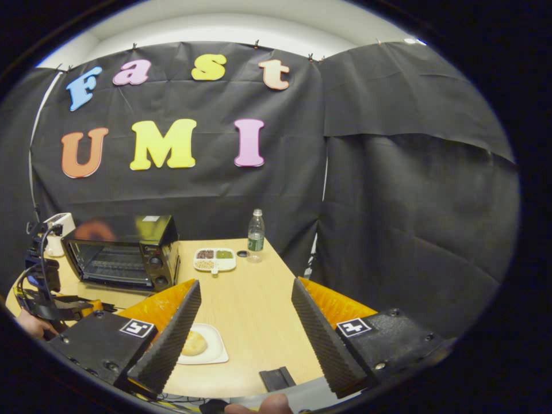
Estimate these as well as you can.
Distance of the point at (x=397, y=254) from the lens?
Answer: about 63.5 cm
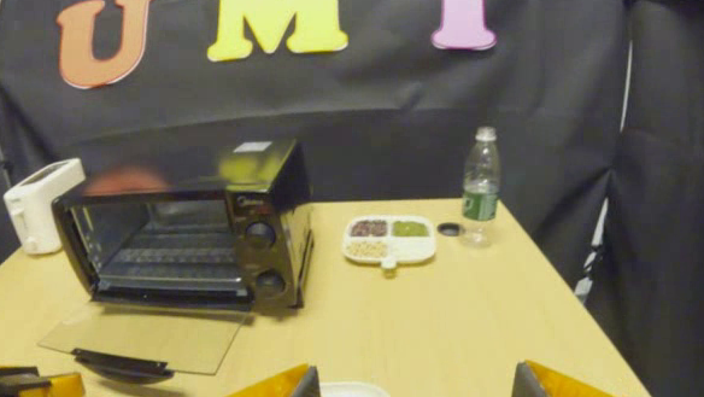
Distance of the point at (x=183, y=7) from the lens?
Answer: about 82.9 cm
